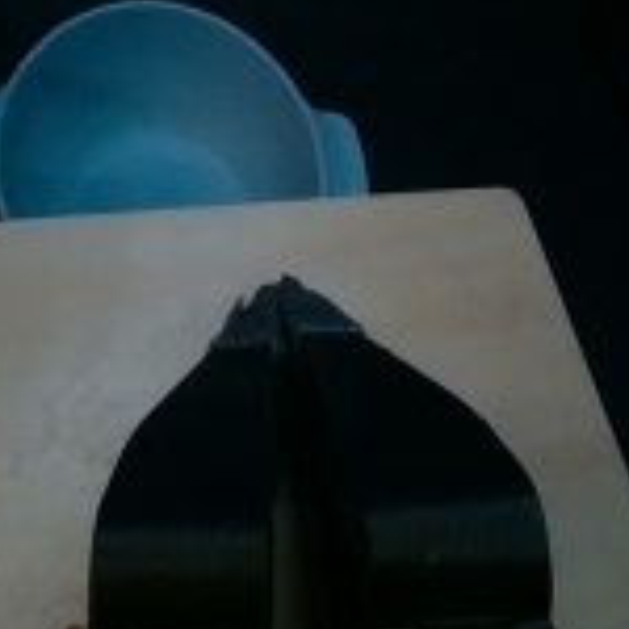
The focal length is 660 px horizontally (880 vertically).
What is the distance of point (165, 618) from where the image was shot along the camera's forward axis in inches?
2.80

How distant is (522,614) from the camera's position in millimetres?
76

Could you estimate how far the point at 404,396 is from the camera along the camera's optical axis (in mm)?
96

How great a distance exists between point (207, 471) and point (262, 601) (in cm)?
1.4

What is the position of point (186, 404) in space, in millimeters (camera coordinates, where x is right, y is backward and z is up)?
(-19, -95, -10)

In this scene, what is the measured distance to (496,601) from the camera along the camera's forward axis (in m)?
0.075

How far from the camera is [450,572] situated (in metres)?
0.074

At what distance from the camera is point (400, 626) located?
0.074 meters

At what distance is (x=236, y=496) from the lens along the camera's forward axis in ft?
0.251

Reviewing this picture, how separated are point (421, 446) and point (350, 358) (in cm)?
2.5

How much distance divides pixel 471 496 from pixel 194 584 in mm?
32

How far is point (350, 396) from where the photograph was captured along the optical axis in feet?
0.319

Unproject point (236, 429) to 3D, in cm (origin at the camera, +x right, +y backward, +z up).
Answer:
(-1.1, -8.9, -1.2)
